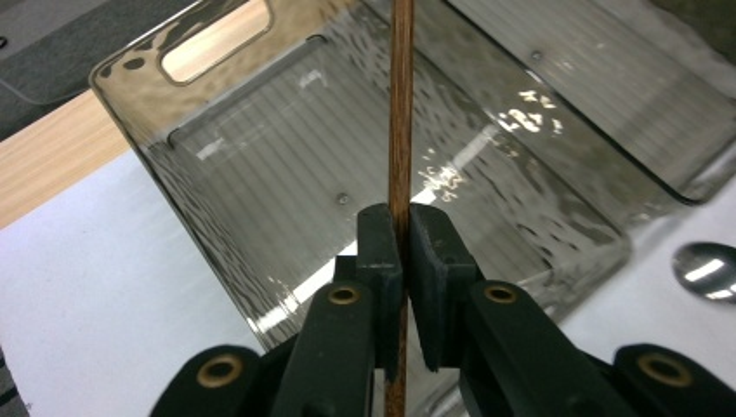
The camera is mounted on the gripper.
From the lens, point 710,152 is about 0.254 metres away.
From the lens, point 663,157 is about 0.255 metres away.
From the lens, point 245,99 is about 0.291 metres away.
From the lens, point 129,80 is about 0.242 metres away.
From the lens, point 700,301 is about 0.225 metres away.
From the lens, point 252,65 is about 0.290 metres away.
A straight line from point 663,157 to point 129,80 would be 0.360 metres long.
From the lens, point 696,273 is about 0.229 metres away.
